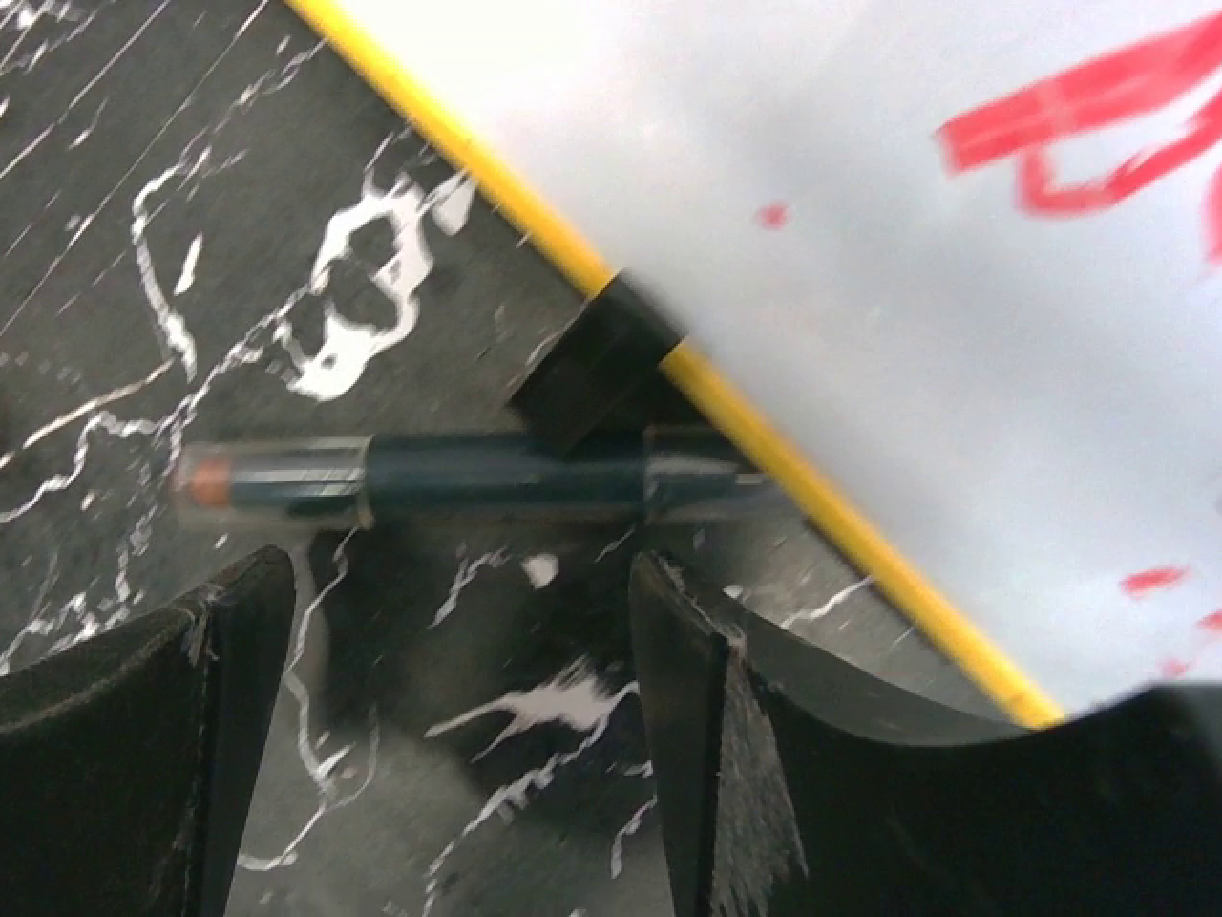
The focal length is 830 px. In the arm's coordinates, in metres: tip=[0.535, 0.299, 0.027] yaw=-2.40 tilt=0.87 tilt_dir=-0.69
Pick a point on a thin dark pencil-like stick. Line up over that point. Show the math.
Thin dark pencil-like stick: at (453, 476)
Going straight down, the gripper lands at: (465, 559)
Offset right in the picture ≈ 0.000 m
Offset up in the picture ≈ 0.016 m
Picture right, in the arm's axes = (cos(yaw), sin(yaw)) = (cos(-2.40), sin(-2.40)) = (-0.737, -0.675)
Picture up, in the arm's axes = (-sin(yaw), cos(yaw)) = (0.675, -0.737)
Move = offset right × picture right + offset up × picture up = 0.000 × (-0.737, -0.675) + 0.016 × (0.675, -0.737) = (0.011, -0.012) m
Target = tip + move = (0.535, 0.299) + (0.011, -0.012) = (0.546, 0.287) m
Length of the move = √(0.011² + (-0.012)²) = 0.016 m
Lined up already (within 0.02 m)? 0.016 < 0.02, so yes
